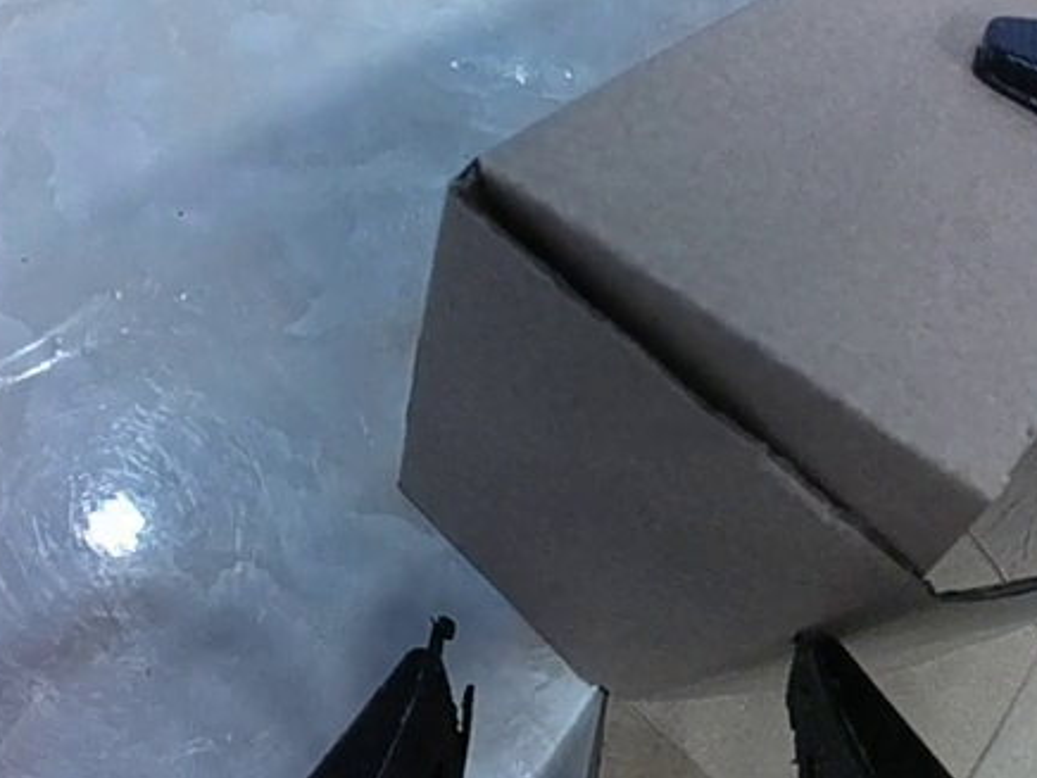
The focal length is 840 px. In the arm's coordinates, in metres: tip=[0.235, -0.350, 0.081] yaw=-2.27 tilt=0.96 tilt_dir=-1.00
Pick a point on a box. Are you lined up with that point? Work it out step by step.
Box: at (762, 305)
Going straight down, the gripper lands at: (479, 663)
Error right in the image ≈ -0.004 m
Error up in the image ≈ 0.032 m
Image right, in the arm's axes = (cos(yaw), sin(yaw)) = (cos(-2.27), sin(-2.27)) = (-0.644, -0.765)
Image up, in the arm's axes = (-sin(yaw), cos(yaw)) = (0.765, -0.644)
Move = error right * image right + error up * image up = -0.004 * (-0.644, -0.765) + 0.032 * (0.765, -0.644) = (0.027, -0.018) m
Goal = tip + move = (0.235, -0.350) + (0.027, -0.018) = (0.262, -0.368) m
Distance to move = sqrt(0.027^2 + (-0.018)^2) = 0.032 m
Lined up (within 0.02 m)? 0.032 >= 0.02, so no
